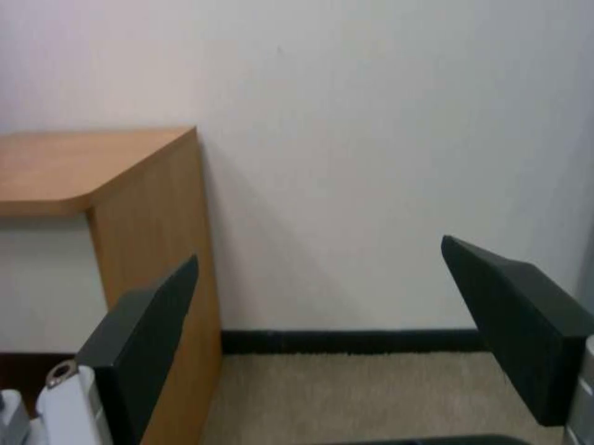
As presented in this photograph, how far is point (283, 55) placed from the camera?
1.874 feet

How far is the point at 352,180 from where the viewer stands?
0.635 m

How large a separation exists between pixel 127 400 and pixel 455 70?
64.2 cm

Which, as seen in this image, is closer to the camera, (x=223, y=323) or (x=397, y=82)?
(x=397, y=82)

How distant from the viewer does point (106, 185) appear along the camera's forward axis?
0.342 metres

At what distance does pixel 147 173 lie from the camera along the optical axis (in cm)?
42.9

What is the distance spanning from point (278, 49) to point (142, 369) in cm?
55.7

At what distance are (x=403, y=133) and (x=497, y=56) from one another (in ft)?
0.631

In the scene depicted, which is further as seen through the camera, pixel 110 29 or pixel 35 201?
pixel 110 29

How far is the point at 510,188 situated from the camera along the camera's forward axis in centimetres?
62.3

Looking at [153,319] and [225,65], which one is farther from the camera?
[225,65]

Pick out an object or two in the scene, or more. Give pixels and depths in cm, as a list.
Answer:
- table (99,167): 39.2 cm
- wall (383,154): 61.6 cm

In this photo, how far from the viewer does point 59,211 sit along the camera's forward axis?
30.2cm

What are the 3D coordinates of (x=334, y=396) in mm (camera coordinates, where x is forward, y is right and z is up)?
(678, 81, -294)

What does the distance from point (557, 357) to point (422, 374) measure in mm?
720

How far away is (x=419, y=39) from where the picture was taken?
551 mm

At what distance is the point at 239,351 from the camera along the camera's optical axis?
0.777 metres

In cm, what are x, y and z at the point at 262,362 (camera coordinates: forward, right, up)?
(75.8, -8.9, -26.4)
